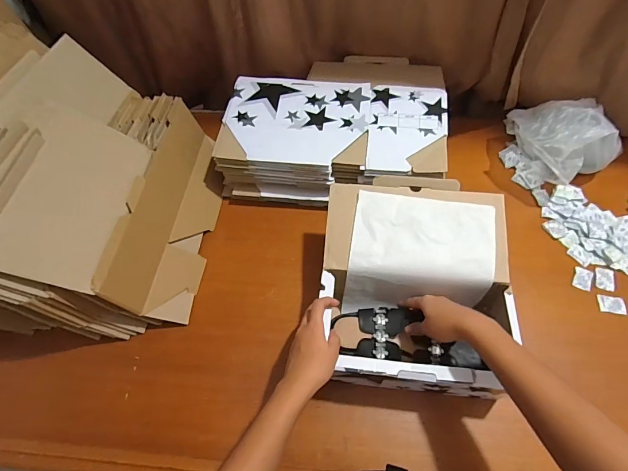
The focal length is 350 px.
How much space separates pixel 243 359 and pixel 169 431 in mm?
151

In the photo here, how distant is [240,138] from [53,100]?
301 mm

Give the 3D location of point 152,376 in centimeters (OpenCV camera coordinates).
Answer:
(-26.7, 23.3, 58.4)

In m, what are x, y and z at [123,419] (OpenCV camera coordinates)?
(-0.300, 0.290, 0.556)

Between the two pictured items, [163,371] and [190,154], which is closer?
[163,371]

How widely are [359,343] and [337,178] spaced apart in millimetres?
311

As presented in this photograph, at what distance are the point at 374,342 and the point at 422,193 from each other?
0.25 metres

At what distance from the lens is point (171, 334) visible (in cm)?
61.2

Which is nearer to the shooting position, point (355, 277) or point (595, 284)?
point (355, 277)

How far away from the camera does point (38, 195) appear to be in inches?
19.60

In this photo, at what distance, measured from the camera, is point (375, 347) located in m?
0.54

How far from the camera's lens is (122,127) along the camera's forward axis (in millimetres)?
633

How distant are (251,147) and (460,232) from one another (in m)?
0.40

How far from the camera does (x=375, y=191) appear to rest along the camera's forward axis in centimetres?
57.7

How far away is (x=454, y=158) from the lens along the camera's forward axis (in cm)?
80.1

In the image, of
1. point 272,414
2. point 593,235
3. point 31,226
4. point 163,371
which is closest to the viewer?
point 272,414

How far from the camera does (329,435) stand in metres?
0.52

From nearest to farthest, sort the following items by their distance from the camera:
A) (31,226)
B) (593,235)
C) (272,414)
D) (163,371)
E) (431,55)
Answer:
(272,414) < (31,226) < (163,371) < (593,235) < (431,55)

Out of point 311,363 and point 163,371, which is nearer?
point 311,363

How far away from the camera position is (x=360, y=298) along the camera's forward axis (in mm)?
596

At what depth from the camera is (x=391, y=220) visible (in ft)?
1.85

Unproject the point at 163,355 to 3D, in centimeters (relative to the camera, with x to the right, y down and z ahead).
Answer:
(-25.5, 20.4, 59.8)

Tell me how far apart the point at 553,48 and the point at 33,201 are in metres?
0.93
